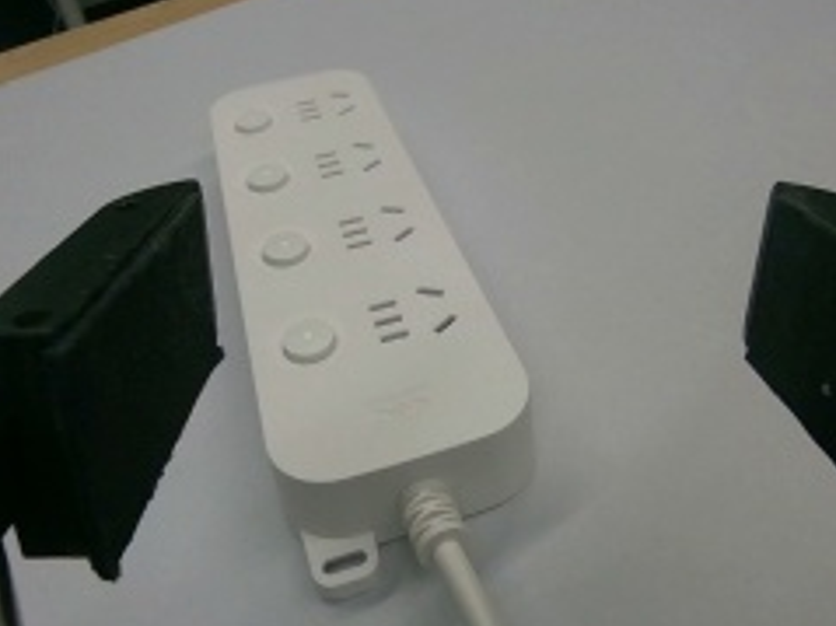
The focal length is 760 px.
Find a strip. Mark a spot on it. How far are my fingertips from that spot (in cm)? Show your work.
Where the fingertips would meet: pixel (464, 229), depth ~ 10.8 cm
Strip: pixel (365, 288), depth ~ 22.7 cm
Ahead = object depth - fingertip depth = 22.7 - 10.8 = 11.9 cm
Right of the fingertips ~ -2.4 cm
Down from the fingertips ~ 1.2 cm
Distance = sqrt(ahead**2 + right**2 + down**2) = sqrt(11.9**2 + (-2.4)**2 + 1.2**2) = 12.2 cm
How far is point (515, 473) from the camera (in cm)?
19.7
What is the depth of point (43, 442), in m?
0.073
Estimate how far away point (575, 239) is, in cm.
28.0
